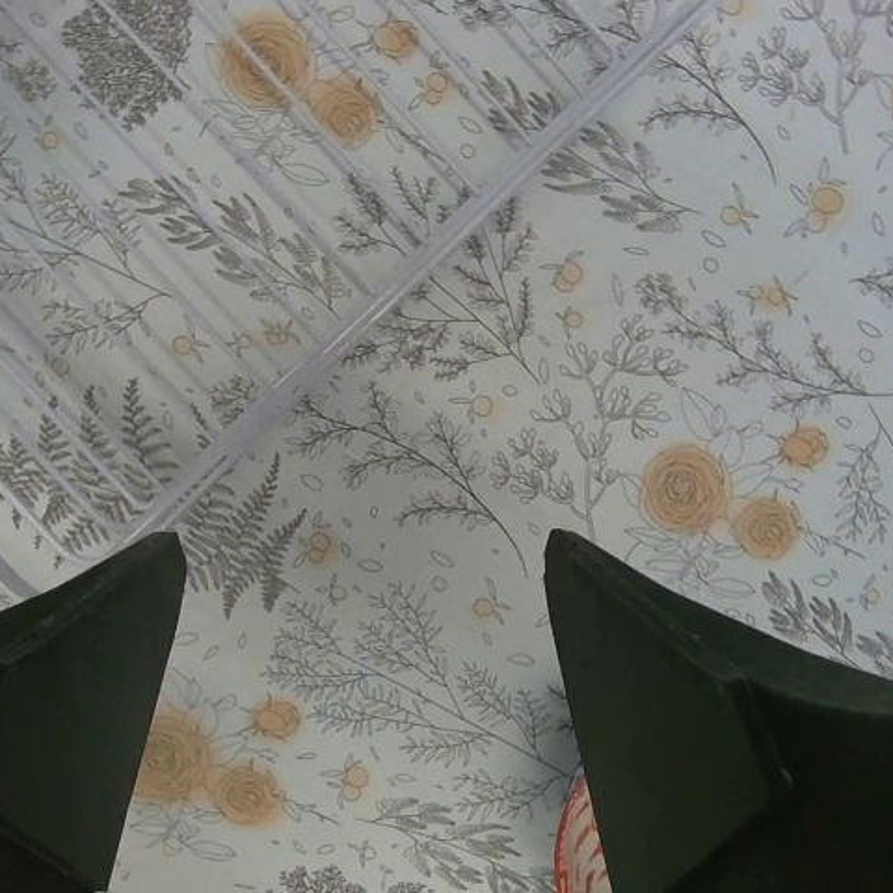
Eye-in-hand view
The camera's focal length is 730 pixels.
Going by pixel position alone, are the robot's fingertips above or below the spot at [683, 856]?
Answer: above
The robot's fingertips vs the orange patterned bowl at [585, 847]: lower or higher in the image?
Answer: higher
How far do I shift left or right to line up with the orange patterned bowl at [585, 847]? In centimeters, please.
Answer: right by 9
